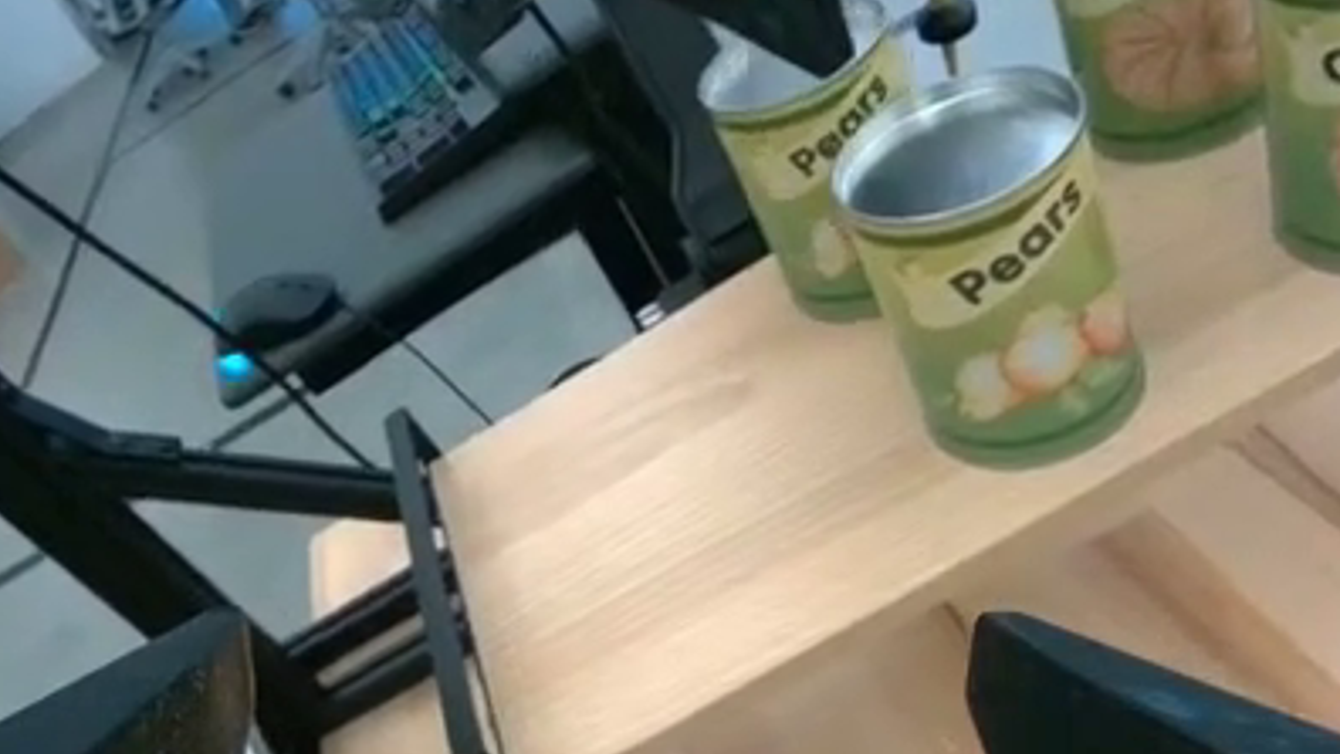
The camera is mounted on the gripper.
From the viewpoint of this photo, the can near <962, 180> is 28.8 cm away.
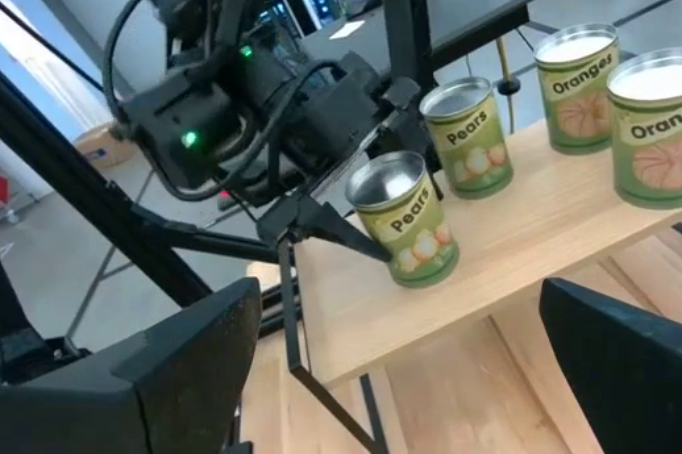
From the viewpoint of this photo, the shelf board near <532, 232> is 36.7 cm away.
